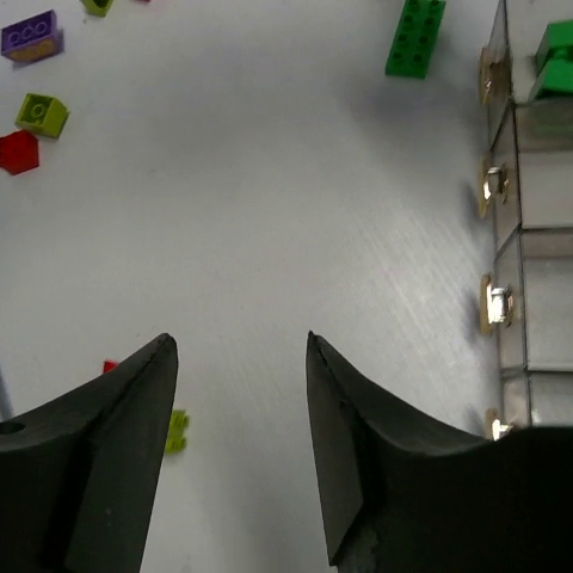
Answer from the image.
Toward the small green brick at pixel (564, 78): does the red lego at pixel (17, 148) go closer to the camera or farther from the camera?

Closer

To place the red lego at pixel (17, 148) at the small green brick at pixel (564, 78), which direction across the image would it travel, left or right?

Right

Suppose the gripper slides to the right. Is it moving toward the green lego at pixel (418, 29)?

Yes

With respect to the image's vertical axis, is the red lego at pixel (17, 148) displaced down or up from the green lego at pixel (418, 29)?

Down

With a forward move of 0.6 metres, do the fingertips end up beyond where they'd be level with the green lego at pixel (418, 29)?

Yes

